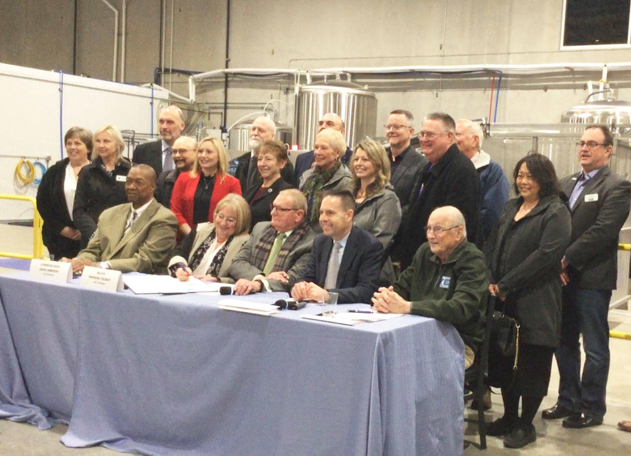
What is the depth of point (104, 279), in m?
3.328
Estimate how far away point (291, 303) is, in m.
2.977
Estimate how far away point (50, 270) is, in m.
3.506
